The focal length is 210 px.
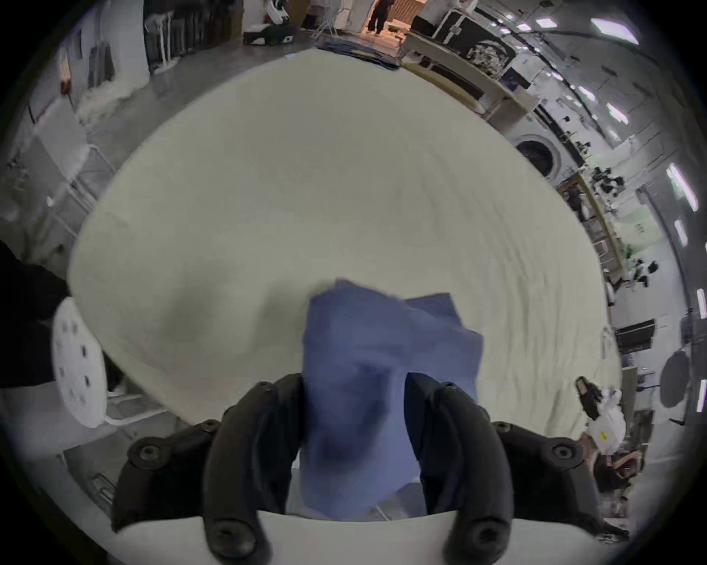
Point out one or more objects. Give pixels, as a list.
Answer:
- cloth [367,382]

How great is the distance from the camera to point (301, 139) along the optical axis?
0.258 metres

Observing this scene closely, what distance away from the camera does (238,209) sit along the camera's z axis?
0.700 ft

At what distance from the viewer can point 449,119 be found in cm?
44.3

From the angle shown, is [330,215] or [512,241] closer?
[330,215]

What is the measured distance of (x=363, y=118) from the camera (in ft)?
1.016

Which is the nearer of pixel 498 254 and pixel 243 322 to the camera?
pixel 243 322

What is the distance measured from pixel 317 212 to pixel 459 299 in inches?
8.68

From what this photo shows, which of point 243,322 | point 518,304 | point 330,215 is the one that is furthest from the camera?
point 518,304

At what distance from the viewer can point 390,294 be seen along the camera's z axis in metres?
0.239

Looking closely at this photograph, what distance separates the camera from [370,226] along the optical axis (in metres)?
0.253

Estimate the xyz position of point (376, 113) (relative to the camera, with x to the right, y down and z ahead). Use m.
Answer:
(0.045, -0.338, 0.327)

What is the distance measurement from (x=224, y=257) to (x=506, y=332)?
0.422 meters

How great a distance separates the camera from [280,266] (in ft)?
0.705

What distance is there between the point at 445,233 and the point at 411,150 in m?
0.170

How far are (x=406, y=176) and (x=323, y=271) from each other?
203 millimetres

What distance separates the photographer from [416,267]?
257 mm

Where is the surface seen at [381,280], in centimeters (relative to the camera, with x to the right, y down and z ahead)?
(3.2, -0.3, 24.0)
